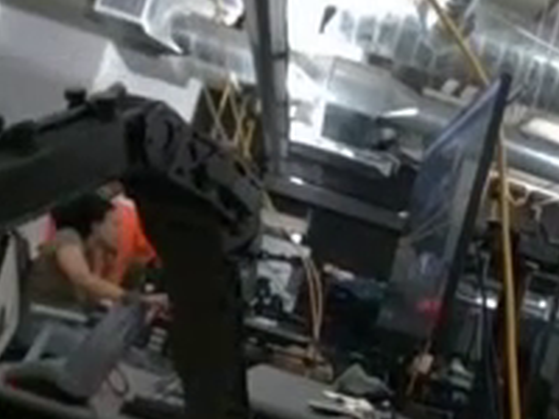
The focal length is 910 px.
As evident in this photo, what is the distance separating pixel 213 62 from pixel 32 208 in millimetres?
5389

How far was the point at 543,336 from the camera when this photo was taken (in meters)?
5.807

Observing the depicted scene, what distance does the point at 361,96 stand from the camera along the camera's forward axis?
5.840 m

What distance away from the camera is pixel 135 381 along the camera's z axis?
1489 millimetres

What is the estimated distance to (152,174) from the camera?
0.577 meters

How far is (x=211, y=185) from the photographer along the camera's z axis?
0.611 metres

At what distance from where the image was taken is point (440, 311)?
1231mm

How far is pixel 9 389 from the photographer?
126.6 cm

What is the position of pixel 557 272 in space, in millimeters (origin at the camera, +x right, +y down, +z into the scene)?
(1874, 416, 5883)

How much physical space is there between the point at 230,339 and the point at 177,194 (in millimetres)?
125

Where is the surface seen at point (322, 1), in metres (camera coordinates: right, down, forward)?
(0.266, -1.147, 5.174)

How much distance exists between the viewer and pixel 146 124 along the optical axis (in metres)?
0.565

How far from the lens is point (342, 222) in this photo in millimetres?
5728

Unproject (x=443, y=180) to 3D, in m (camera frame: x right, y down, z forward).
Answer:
(0.266, -0.047, 1.442)

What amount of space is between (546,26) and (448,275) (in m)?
4.222
